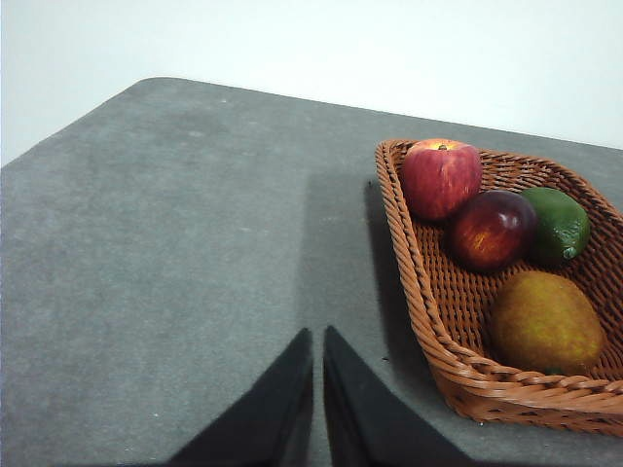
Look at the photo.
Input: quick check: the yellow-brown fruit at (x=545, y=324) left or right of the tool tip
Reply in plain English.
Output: With respect to the fingers, the yellow-brown fruit at (x=545, y=324) is located on the right.
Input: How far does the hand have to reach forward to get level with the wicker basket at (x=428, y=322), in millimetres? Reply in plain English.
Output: The forward distance from the fingertips along the gripper's pointing direction to the wicker basket at (x=428, y=322) is 82 mm.
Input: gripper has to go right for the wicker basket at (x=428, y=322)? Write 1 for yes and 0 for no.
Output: 1
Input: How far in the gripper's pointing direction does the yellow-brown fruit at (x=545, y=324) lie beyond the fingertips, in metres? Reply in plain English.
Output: To be level with the yellow-brown fruit at (x=545, y=324), the gripper must still advance 0.117 m.
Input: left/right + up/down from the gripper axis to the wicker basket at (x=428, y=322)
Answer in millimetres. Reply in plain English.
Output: The in-plane displacement from the gripper axis to the wicker basket at (x=428, y=322) amounts to 53 mm right and 45 mm down.
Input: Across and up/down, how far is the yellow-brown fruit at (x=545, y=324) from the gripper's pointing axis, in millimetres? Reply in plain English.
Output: The alignment correction needed for the yellow-brown fruit at (x=545, y=324) in the gripper's frame is 130 mm right and 68 mm down.
